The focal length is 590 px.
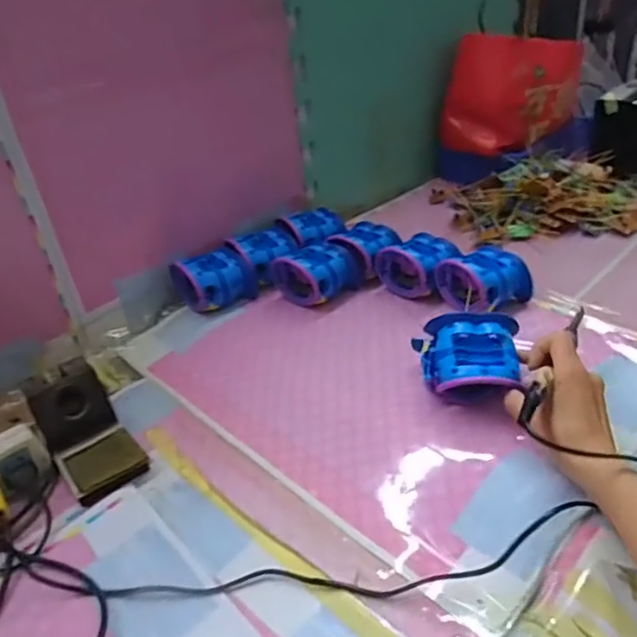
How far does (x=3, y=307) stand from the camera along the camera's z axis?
662 mm

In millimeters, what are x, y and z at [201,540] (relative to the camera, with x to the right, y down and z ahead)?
(-99, 188, 496)

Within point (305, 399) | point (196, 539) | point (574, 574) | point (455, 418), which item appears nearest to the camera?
point (574, 574)

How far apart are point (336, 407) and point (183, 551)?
8.00 inches

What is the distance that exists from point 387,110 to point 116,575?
0.830 metres

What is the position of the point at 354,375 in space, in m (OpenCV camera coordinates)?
(0.039, 0.062, 0.646)

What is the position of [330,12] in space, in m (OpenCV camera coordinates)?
(0.017, -0.440, 0.845)

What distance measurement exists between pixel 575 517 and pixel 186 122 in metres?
0.688

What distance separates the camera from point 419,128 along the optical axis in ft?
3.553

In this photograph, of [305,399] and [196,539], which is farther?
[305,399]

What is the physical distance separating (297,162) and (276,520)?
0.557 metres

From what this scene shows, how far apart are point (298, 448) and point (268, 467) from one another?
34 millimetres

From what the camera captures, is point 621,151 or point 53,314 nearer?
point 53,314

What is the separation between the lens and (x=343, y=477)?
540mm

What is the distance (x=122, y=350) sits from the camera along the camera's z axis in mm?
744

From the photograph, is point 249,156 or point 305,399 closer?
point 305,399

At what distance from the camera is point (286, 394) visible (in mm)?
640

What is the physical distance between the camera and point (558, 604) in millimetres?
422

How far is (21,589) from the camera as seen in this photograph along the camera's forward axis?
0.470 m

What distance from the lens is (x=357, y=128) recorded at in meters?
0.968

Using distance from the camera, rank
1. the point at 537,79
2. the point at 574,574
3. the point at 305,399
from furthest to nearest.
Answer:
the point at 537,79
the point at 305,399
the point at 574,574

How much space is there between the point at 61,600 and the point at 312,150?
673mm

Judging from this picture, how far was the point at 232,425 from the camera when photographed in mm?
615
